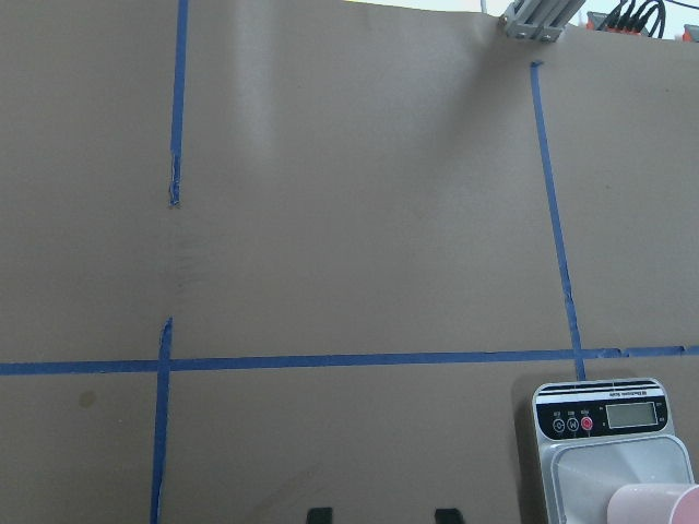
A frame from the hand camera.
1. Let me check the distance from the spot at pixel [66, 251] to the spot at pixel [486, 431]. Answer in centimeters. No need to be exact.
About 42 centimeters.
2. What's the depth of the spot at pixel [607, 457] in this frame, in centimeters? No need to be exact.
About 46 centimeters.
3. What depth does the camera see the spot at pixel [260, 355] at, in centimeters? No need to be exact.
About 46 centimeters.
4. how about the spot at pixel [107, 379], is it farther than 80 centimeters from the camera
No.
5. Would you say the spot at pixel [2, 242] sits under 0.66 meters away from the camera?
Yes.
